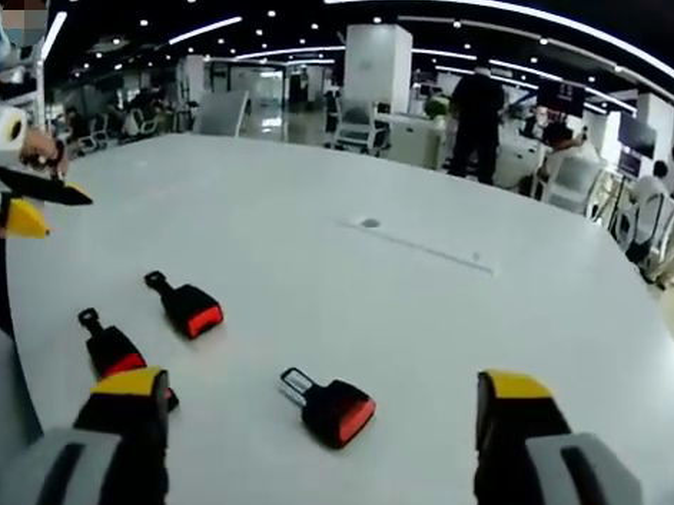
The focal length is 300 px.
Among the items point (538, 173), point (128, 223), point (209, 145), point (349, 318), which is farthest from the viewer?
point (538, 173)

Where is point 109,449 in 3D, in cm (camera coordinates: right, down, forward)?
(-5.5, 5.1, 4.7)

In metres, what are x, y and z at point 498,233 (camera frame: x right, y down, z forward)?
(0.370, -0.039, 0.620)

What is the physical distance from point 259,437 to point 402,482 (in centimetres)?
12.4

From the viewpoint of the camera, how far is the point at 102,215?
0.553 metres

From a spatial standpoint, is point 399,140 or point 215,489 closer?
point 215,489

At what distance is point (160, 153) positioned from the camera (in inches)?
44.49

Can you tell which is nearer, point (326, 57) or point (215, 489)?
point (215, 489)

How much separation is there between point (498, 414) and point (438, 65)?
22.115ft

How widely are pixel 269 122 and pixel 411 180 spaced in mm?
5160

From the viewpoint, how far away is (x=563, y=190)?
1854mm

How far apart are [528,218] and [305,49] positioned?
20.637ft

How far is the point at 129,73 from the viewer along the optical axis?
4353 millimetres

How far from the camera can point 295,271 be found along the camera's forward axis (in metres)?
0.436

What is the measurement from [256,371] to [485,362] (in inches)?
9.92

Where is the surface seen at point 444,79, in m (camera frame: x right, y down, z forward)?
(2.271, -3.489, 5.174)

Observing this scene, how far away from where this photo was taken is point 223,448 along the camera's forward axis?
0.645ft

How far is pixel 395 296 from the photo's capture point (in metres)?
0.400

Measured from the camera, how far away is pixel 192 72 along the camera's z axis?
4974mm

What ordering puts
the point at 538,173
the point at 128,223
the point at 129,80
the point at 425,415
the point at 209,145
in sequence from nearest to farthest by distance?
1. the point at 425,415
2. the point at 128,223
3. the point at 209,145
4. the point at 538,173
5. the point at 129,80

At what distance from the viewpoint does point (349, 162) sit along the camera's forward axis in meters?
1.063

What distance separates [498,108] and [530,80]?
13.160 feet

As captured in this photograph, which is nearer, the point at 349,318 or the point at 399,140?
the point at 349,318
